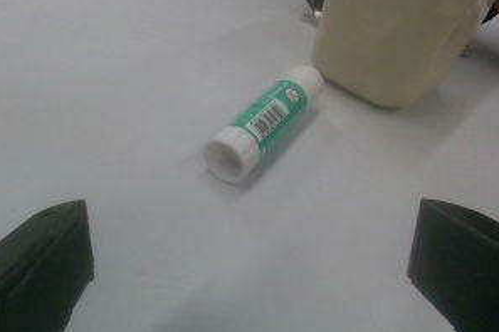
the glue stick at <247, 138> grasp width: 2.4 cm
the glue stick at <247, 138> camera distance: 17.5 cm
